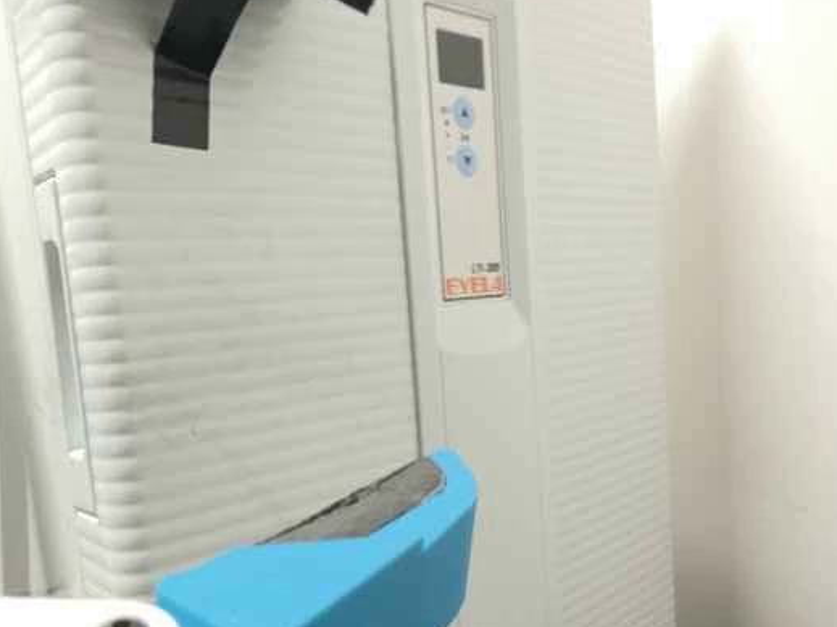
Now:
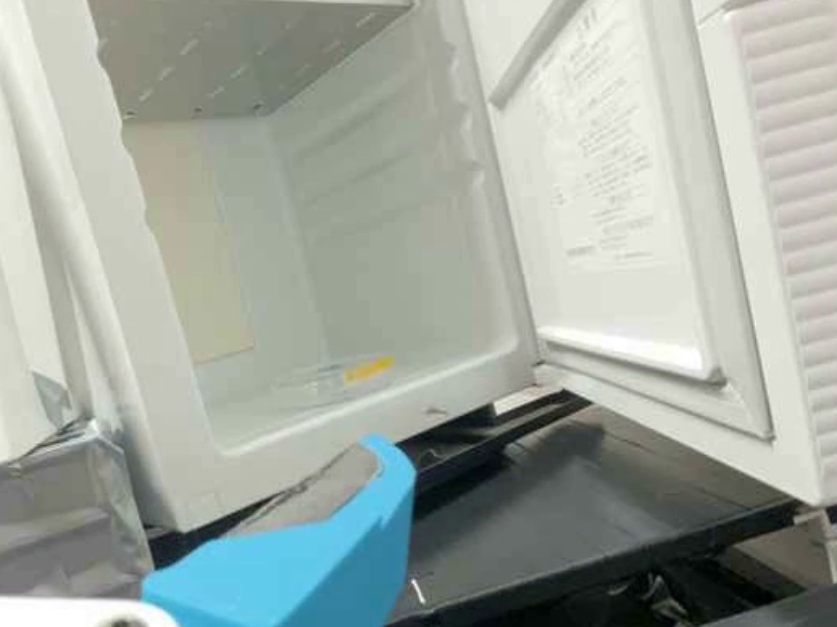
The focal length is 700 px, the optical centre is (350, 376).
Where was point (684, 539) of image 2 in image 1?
out of view
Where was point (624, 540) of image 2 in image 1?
out of view
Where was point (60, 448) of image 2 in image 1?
out of view
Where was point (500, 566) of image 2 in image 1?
out of view
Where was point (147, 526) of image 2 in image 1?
out of view
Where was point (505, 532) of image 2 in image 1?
out of view
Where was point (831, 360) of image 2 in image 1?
out of view
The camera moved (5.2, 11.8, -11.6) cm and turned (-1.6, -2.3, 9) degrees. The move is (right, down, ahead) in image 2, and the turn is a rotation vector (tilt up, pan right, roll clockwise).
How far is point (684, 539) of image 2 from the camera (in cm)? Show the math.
Match in image 1: out of view, so can't triangulate
Estimated depth ≈ 31.5 cm
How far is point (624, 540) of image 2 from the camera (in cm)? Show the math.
Match in image 1: out of view, so can't triangulate
Estimated depth ≈ 32.3 cm
